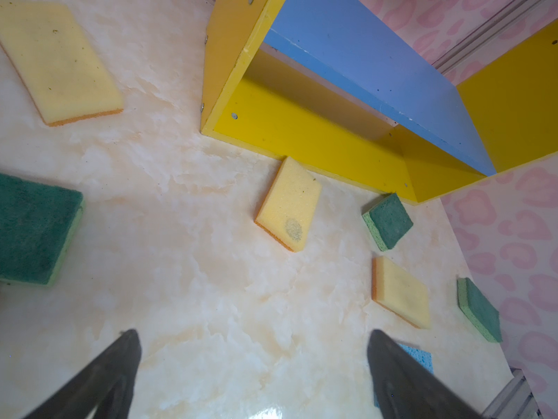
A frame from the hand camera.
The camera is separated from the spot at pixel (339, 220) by 15.7 in.
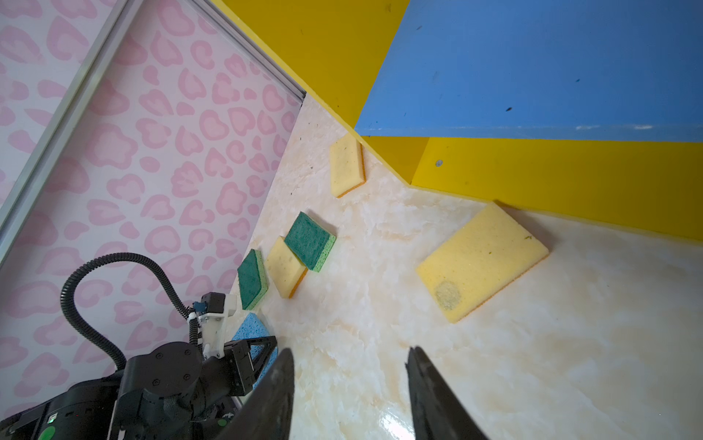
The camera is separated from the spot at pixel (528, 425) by 8.3 in.
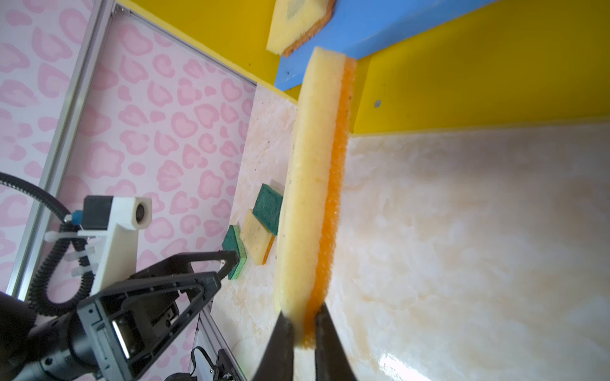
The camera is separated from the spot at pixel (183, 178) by 25.7 in.
